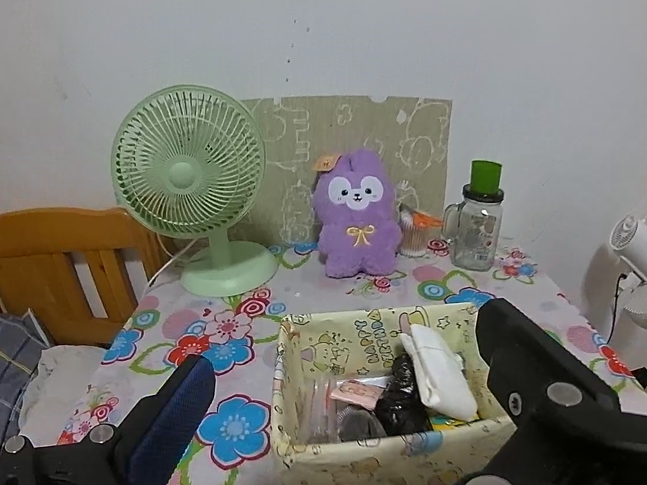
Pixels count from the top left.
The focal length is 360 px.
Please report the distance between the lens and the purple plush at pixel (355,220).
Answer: 22.5 in
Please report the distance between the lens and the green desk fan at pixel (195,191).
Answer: 16.4 in
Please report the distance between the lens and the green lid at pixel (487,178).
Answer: 21.6 in
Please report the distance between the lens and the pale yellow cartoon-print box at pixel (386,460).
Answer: 8.5 in
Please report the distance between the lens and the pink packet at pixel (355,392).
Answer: 12.0 in
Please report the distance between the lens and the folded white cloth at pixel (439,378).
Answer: 11.1 in
